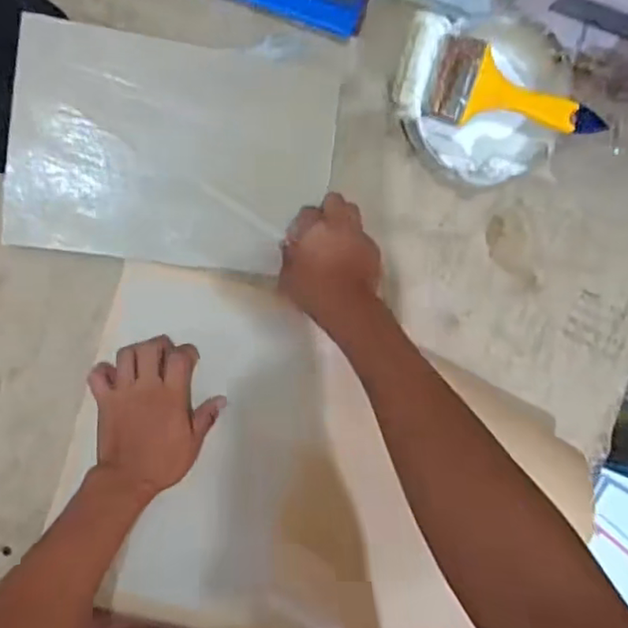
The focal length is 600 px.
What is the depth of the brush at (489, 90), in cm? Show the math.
Edges: (428, 76), (608, 127)
True size parallel to the image plane ≈ 16.6 cm
Size in the image = √((608 - 428)² + (127 - 76)²) = 187 px
Distance from the camera = focal length × true size / size in the image = 600 × 16.6 / 187 = 53.3 cm
